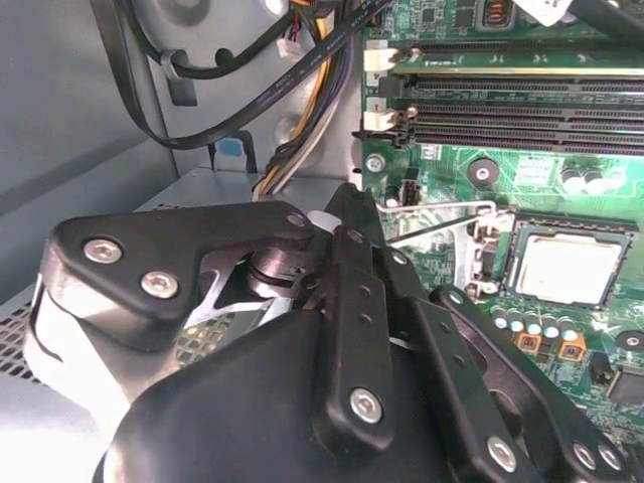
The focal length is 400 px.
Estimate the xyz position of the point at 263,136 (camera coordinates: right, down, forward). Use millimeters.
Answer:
(-28, -50, 194)

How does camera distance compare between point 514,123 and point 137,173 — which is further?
point 137,173

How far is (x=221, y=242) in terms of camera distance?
9.0cm

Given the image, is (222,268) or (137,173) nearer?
(222,268)

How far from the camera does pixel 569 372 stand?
7.84 inches

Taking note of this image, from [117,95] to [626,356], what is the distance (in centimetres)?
26.4

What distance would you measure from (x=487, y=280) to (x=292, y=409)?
0.142 m

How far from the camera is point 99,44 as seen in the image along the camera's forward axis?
0.168 m

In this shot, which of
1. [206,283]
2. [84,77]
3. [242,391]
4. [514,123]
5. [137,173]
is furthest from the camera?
[137,173]

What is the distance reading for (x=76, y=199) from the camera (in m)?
0.168

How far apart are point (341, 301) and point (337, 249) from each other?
0.091 ft

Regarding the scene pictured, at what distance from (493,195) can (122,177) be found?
169 mm

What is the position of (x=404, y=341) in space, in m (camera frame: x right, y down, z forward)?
(0.020, 0.024, 0.095)

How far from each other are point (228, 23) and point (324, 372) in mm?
158

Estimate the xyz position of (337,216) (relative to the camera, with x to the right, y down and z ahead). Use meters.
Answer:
(0.006, -0.008, 0.141)

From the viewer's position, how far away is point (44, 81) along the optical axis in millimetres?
147

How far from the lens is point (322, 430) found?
6.1 centimetres

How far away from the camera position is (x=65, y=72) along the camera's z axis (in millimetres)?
155

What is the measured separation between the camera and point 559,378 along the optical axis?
0.666 feet

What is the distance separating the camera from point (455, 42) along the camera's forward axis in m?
0.135

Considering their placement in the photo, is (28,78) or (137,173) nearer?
(28,78)

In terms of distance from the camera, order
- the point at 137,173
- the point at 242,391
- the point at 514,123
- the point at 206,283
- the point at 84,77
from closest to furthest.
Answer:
1. the point at 242,391
2. the point at 206,283
3. the point at 514,123
4. the point at 84,77
5. the point at 137,173

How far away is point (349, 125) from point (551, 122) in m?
0.079
